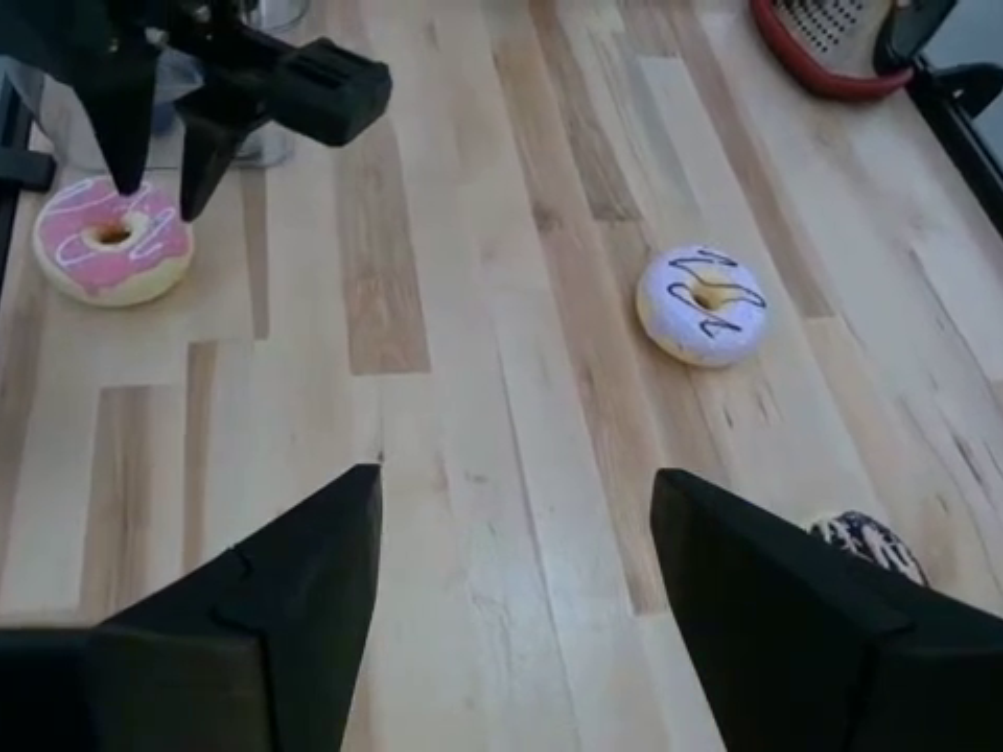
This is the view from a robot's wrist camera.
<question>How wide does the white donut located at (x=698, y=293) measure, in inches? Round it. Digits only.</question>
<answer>3</answer>
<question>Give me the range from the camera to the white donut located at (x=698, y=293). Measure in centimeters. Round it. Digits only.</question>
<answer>43</answer>
